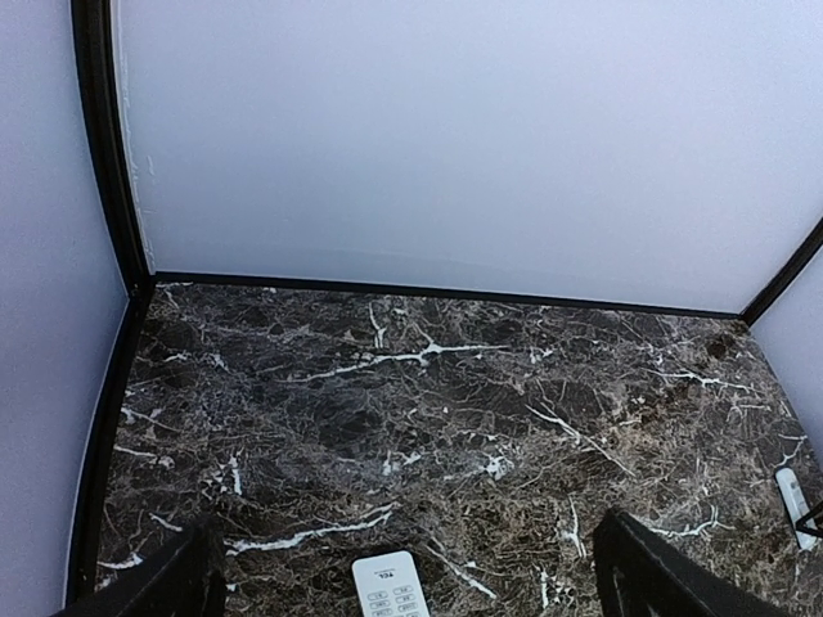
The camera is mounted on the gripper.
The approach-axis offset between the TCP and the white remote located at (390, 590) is 0.138 meters.
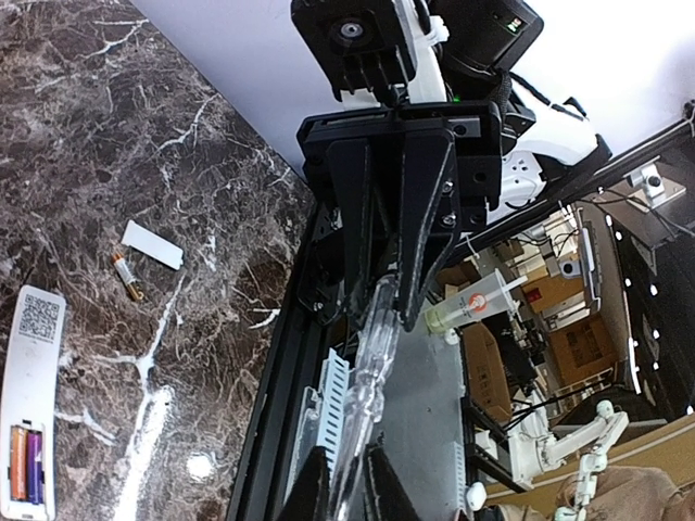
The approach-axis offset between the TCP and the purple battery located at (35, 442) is 0.031 meters.
